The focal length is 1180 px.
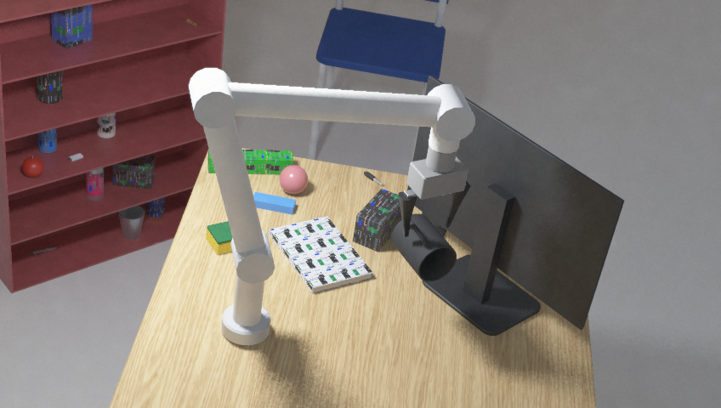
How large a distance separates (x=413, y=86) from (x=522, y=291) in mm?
2522

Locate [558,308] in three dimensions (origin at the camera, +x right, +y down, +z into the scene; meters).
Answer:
(0.393, 0.207, 2.347)

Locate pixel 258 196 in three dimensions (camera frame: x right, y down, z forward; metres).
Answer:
(-0.232, -0.016, 2.670)

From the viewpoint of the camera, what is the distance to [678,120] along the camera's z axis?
16.449ft

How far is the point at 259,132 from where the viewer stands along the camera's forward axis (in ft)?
14.823

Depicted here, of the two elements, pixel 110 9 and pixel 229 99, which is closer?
pixel 229 99

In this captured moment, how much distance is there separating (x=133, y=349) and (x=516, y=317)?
2.582 feet

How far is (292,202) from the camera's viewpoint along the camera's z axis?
2.668 meters

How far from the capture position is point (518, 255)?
238.6 centimetres

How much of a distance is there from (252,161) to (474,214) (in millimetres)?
588

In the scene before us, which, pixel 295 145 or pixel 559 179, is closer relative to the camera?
pixel 559 179

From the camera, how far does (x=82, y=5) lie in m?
3.208

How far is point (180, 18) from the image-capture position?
3601mm

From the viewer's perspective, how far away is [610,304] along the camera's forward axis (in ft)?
12.928

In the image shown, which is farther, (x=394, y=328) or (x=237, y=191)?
(x=394, y=328)

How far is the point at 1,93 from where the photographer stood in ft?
10.479

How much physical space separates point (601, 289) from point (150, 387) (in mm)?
2186
